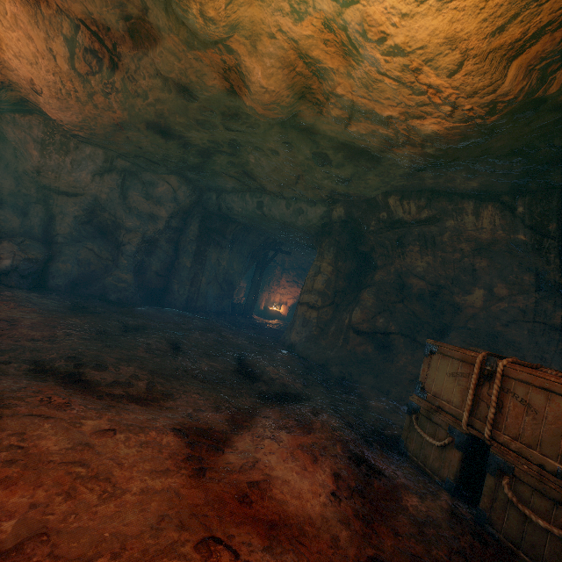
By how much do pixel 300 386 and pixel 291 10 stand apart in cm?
593

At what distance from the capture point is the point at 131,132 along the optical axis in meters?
6.85

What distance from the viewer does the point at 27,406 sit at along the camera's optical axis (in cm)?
263

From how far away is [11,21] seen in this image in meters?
4.72

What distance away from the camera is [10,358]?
12.1 ft

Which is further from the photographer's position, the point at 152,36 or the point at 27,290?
the point at 27,290

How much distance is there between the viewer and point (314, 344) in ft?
29.3

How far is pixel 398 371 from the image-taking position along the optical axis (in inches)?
297

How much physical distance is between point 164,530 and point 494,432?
10.8ft

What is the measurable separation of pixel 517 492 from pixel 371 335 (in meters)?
5.78

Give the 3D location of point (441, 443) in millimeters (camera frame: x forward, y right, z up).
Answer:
(3521, 2008, -2041)

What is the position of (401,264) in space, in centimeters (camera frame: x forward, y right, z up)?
(855, 367, 49)

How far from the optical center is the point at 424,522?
272 cm

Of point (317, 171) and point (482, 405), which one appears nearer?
point (482, 405)

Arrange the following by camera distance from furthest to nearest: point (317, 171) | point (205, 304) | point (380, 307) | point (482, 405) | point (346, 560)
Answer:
point (205, 304) > point (380, 307) > point (317, 171) > point (482, 405) > point (346, 560)

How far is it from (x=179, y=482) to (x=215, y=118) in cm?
616

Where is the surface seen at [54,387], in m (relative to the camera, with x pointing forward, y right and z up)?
(3.21, -2.59, -1.22)

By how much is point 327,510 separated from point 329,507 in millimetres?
68

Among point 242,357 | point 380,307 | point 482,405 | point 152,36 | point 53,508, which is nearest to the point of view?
point 53,508

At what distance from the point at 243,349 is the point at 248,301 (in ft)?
26.1

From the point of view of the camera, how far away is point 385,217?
787 cm

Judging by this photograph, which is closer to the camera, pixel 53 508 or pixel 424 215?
pixel 53 508

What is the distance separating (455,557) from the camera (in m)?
2.40
